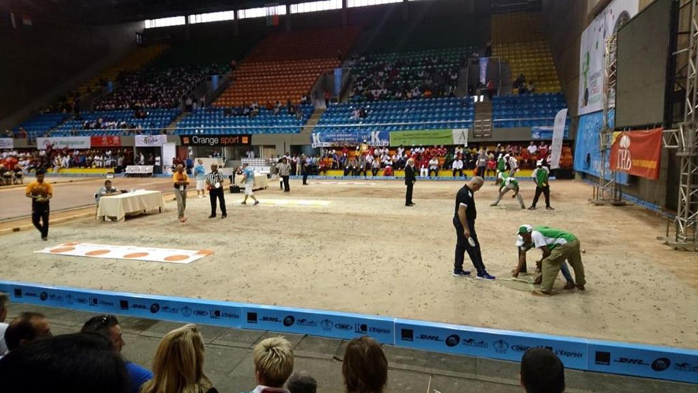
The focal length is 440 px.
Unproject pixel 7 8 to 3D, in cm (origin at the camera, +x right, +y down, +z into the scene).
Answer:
(-2891, -1592, 3745)

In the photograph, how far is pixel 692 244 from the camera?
28.4 feet

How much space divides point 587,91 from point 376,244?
16140 mm

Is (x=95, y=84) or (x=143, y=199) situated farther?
(x=95, y=84)

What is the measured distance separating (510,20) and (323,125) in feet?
72.6

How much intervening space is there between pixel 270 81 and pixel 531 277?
35333 mm

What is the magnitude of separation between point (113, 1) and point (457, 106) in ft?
122

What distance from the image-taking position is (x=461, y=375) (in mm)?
4315

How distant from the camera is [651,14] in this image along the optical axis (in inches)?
427

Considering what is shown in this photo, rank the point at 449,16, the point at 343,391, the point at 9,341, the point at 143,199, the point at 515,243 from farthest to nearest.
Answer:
the point at 449,16
the point at 143,199
the point at 515,243
the point at 343,391
the point at 9,341

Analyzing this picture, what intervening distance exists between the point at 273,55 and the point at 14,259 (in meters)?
37.6

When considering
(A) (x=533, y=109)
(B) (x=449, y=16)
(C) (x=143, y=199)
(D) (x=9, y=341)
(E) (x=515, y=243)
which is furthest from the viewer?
(B) (x=449, y=16)

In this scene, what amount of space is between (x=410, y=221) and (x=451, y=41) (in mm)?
31171

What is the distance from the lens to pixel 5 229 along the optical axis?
11.8 meters

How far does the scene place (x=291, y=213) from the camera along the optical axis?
14085 mm

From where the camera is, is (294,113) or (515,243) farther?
(294,113)

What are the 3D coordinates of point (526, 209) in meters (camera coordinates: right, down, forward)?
(5.64, 0.41, 14.02)

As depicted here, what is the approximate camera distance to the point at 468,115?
28.3 meters

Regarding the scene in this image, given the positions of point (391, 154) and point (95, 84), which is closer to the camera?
point (391, 154)

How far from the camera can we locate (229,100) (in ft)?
124

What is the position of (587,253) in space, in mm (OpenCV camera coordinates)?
(4609, 1111, 8554)

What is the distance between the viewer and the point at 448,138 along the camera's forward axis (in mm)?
27065

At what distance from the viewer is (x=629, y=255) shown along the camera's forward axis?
8.41m
